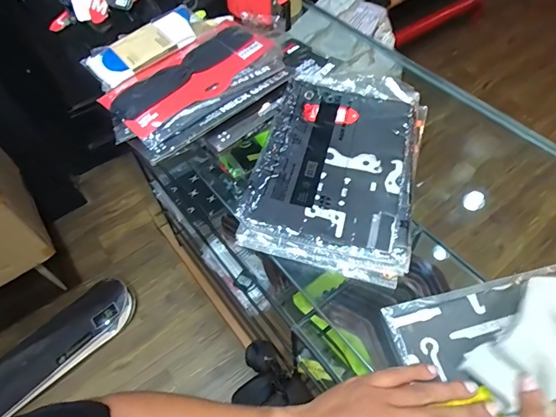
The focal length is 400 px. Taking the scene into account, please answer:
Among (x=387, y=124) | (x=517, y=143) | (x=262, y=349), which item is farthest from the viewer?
(x=517, y=143)

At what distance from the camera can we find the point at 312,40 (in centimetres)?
181.9

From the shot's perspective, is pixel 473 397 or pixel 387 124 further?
pixel 387 124

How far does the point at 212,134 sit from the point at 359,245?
257 millimetres

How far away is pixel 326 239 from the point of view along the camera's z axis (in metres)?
0.449

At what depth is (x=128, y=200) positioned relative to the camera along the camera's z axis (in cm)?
199.1

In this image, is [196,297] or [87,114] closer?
[196,297]

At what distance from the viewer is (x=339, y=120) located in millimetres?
547

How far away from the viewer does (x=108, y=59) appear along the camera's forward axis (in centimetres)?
62.7

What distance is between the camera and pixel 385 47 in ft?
6.295

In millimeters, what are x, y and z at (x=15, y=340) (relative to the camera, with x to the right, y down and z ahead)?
(-1115, 563, 1682)

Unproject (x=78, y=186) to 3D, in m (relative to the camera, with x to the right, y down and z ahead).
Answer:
(-1.088, -0.119, 2.160)

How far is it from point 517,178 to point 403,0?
116.1 cm

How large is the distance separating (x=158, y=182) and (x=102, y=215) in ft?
2.817

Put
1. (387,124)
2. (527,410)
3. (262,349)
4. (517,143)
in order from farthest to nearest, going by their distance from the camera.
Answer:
(517,143), (262,349), (387,124), (527,410)

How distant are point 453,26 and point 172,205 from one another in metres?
2.098

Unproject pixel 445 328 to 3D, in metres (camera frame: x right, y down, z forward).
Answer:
(0.168, 0.121, 0.399)

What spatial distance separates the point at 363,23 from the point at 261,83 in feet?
4.954

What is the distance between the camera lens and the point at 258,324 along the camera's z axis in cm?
105.9

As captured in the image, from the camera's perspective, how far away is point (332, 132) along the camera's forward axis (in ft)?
1.772

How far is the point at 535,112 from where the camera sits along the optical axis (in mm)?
2169

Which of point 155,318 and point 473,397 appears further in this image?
point 155,318

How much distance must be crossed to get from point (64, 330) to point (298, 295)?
3.520 feet
